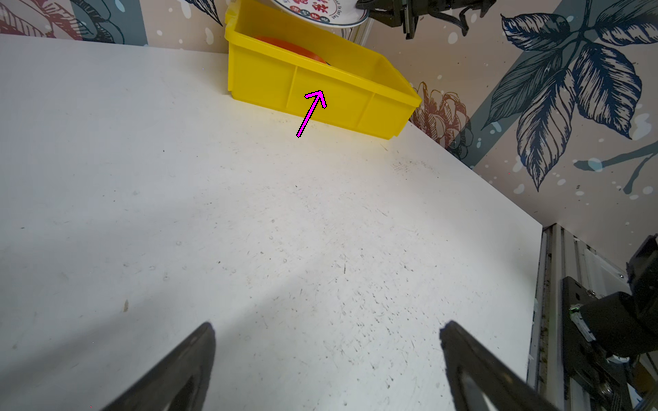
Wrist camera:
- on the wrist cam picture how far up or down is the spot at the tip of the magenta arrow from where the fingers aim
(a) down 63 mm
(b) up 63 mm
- b
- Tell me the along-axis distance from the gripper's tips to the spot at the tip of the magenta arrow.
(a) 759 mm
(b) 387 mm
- b
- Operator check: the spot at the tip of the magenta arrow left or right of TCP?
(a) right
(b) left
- b
